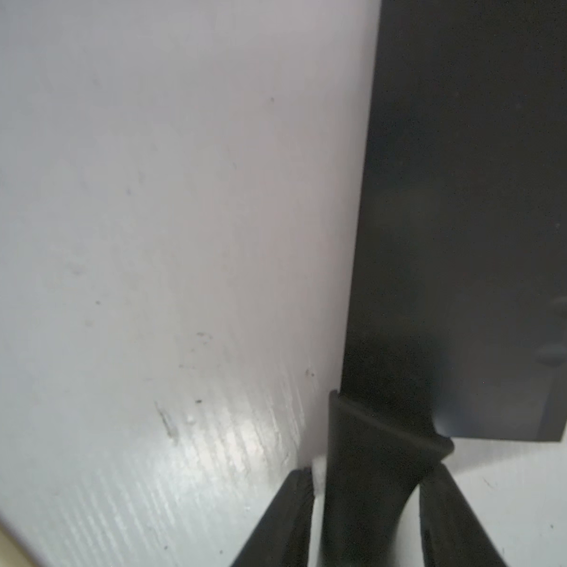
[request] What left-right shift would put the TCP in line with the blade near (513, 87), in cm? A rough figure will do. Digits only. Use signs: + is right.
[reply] +4
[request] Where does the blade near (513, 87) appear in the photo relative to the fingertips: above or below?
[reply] above
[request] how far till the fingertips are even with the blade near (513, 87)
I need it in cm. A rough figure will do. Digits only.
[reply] 2
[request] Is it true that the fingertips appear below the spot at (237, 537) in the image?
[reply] no
